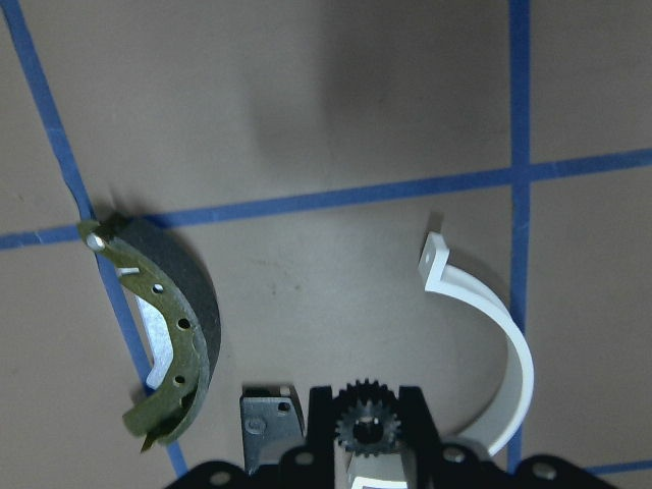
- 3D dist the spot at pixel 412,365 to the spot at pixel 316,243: 0.11m.
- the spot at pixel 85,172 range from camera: 0.26m.
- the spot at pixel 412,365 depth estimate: 0.31m.
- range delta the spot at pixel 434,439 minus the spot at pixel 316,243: -0.15m.
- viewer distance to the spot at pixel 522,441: 0.34m.
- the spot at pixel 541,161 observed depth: 0.25m.
